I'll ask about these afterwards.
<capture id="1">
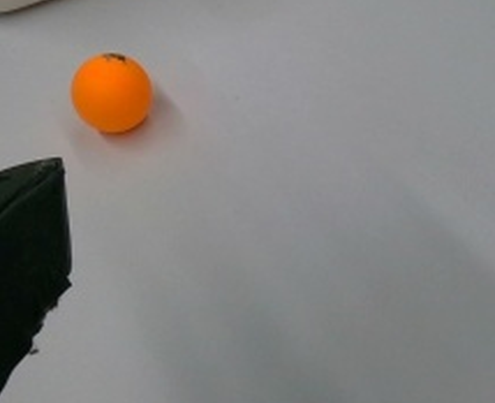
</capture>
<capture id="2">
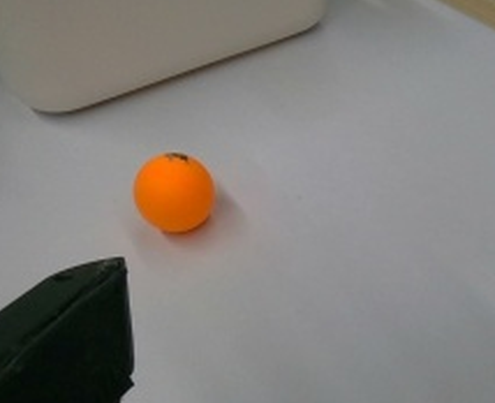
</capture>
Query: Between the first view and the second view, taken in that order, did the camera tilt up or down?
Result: up
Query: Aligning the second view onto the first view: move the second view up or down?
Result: up
